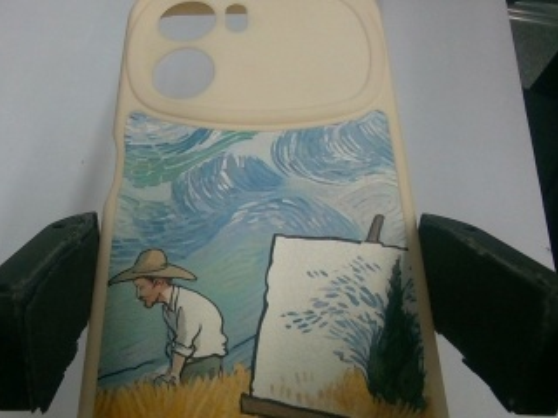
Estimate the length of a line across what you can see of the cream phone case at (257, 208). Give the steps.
Real size: about 7.1 cm
Edges: (105, 208), (410, 208)
Apparent size = 410 - 105 = 305 px
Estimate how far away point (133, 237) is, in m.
0.085
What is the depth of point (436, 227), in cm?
8.3
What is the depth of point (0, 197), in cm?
20.4
